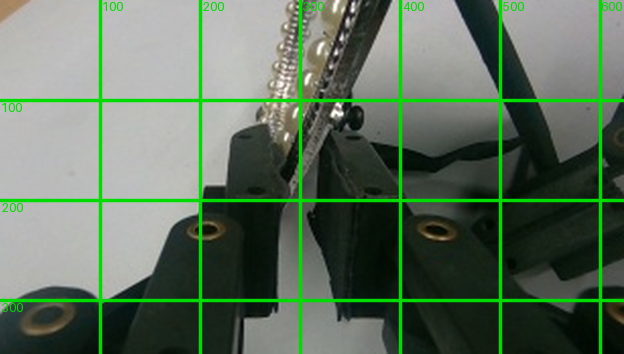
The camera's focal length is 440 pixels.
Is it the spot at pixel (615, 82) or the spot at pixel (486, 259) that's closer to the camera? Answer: the spot at pixel (486, 259)
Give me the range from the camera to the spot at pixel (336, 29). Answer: 9.0 cm
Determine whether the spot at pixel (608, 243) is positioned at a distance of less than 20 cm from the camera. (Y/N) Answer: Y
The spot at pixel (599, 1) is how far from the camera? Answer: 24.4 cm
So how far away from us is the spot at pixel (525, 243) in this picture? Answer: 12.8 cm
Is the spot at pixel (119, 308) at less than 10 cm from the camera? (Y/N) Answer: Y
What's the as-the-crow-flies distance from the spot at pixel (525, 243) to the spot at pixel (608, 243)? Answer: 1.8 cm
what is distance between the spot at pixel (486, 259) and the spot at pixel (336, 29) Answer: 5.1 cm
